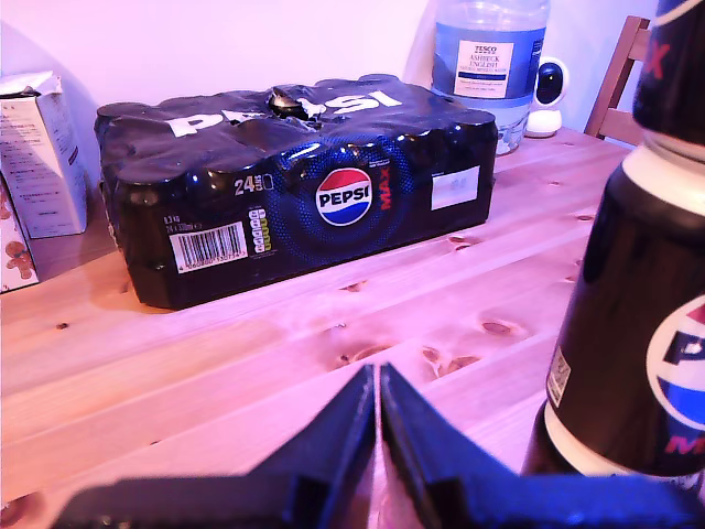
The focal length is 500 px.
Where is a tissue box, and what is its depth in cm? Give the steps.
Pixel: (42, 168)
Edges: (27, 74), (54, 235)
Size in the image = √((54 - 27)² + (235 - 74)²) = 163 px
True size ≈ 16.6 cm
Depth = focal length × true size / size in the image = 500 × 16.6 / 163 = 50.9 cm
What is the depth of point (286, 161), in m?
0.435
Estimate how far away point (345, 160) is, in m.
0.458
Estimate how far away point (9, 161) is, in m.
0.492
